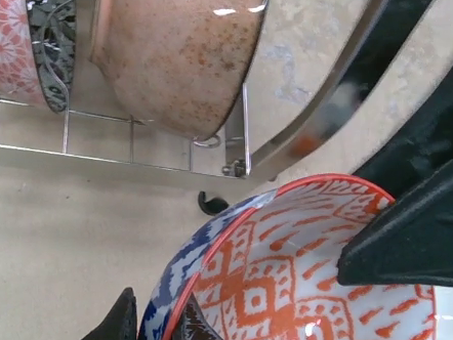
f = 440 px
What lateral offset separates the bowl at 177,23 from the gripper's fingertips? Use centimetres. 0.5 cm right
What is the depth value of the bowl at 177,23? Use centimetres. 17.9 cm
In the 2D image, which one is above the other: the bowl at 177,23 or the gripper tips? the bowl at 177,23
